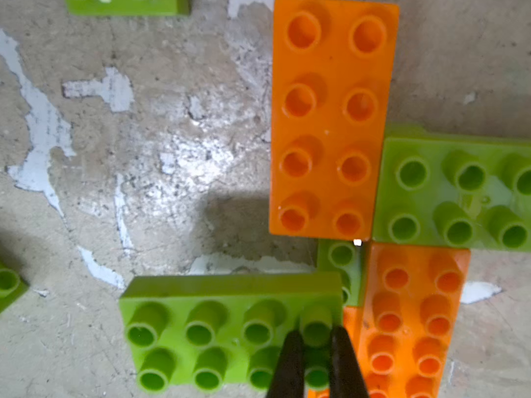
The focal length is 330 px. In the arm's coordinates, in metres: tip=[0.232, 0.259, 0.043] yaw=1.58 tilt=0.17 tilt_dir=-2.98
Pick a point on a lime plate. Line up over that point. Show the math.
Lime plate: at (230, 331)
Spot straight below the gripper: (314, 348)
Offset right in the picture ≈ -0.025 m
Offset up in the picture ≈ 0.003 m
Picture right, in the arm's axes = (cos(yaw), sin(yaw)) = (cos(1.58), sin(1.58)) = (-0.009, 1.000)
Picture up, in the arm's axes = (-sin(yaw), cos(yaw)) = (-1.000, -0.009)
Move = offset right × picture right + offset up × picture up = -0.025 × (-0.009, 1.000) + 0.003 × (-1.000, -0.009) = (-0.003, -0.025) m
New position = tip + move = (0.232, 0.259) + (-0.003, -0.025) = (0.229, 0.234) m
Distance to move = √((-0.003)² + (-0.025)²) = 0.025 m
Already lined up (within 0.02 m)? 0.025 ≥ 0.02, so no
